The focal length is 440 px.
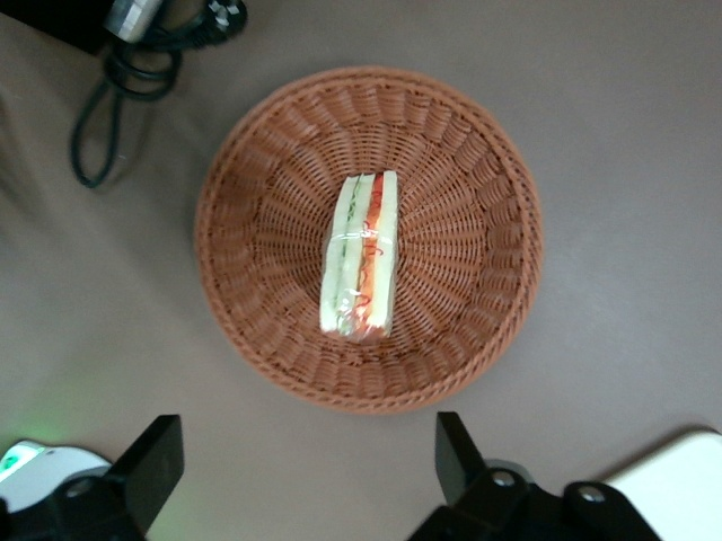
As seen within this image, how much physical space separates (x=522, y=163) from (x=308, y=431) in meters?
0.334

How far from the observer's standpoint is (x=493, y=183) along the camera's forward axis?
0.365 m

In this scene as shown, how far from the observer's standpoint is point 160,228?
1.439ft

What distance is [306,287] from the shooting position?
419mm

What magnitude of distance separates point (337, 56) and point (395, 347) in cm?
27.5

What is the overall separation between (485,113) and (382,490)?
38.5cm

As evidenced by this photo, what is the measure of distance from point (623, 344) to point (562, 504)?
37.2cm

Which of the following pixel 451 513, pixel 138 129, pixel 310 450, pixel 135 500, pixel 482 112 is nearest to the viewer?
pixel 451 513

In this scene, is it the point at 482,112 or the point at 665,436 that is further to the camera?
the point at 665,436

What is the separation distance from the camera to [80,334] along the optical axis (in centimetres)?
46.7

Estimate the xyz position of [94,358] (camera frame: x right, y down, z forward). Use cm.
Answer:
(-29.2, 9.0, 47.1)

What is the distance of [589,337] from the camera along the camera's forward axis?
41.6cm

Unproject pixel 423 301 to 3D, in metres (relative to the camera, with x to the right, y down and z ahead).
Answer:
(0.055, 0.023, 0.408)

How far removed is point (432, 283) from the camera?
0.404 meters

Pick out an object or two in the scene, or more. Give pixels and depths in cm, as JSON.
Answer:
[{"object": "basket", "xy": [474, 169], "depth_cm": 37.7}]

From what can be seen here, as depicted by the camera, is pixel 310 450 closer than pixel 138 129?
No

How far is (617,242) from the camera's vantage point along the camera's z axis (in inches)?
15.69

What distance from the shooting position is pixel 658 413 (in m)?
0.422
